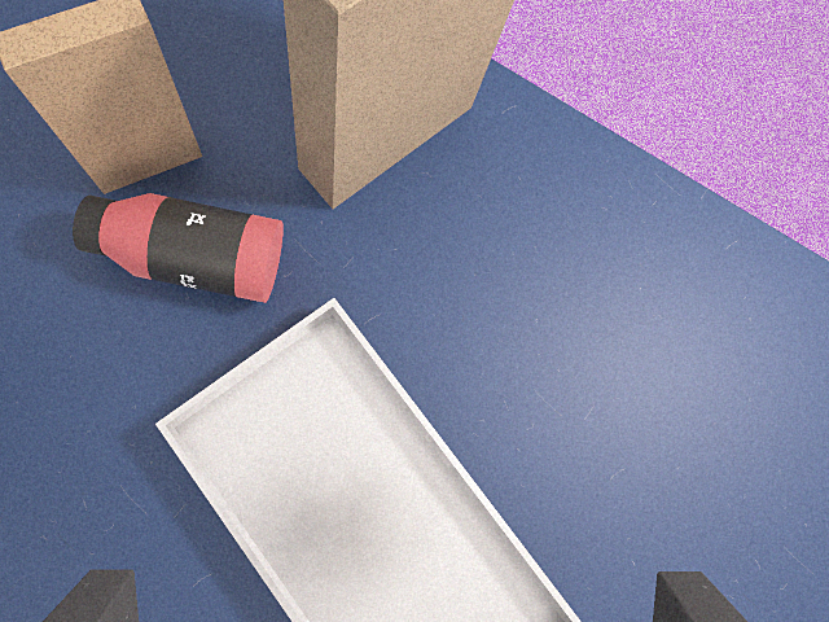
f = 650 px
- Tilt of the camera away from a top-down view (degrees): 16
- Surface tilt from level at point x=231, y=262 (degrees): 29
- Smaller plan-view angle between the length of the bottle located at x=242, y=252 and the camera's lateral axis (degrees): 10
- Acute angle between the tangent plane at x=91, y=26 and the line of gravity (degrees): 90
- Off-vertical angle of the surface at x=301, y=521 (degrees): 90
